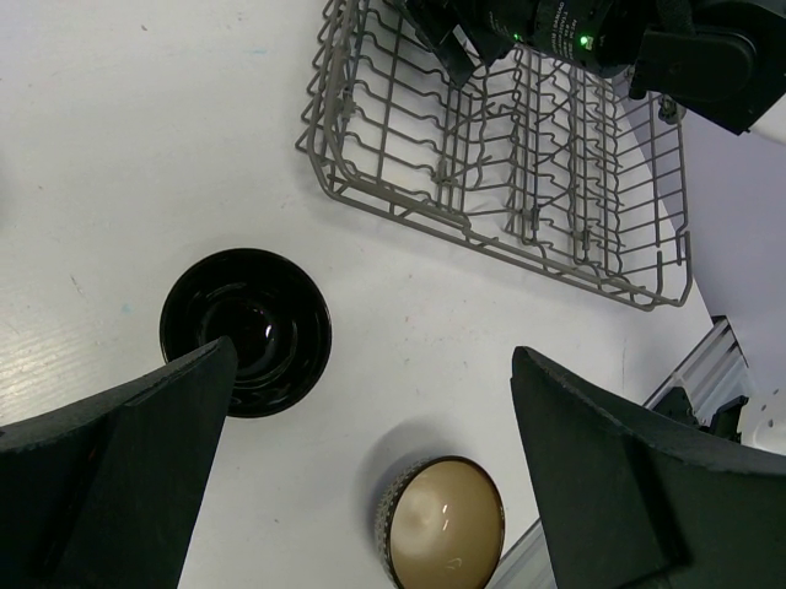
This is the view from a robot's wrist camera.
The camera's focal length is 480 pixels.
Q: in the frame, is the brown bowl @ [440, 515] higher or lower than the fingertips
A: lower
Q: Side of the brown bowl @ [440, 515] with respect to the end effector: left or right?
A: right
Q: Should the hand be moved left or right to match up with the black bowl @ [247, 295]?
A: left
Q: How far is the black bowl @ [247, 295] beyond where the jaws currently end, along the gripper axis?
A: 144mm
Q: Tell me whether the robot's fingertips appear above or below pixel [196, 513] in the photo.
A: above
